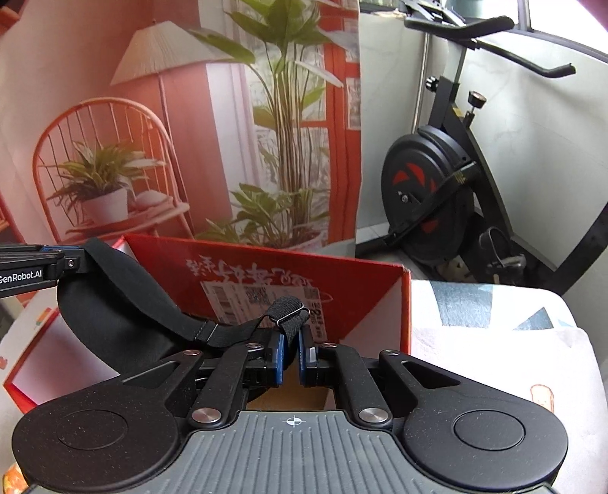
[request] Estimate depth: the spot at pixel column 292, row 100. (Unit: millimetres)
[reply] 649mm
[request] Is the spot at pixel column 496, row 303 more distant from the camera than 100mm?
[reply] Yep
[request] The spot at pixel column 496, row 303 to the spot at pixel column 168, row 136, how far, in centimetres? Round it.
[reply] 78cm
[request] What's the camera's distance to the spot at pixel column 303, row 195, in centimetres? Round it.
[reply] 84cm
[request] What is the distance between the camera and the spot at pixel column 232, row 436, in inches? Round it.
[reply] 2in
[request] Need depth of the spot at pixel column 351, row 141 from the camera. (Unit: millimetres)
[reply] 770mm
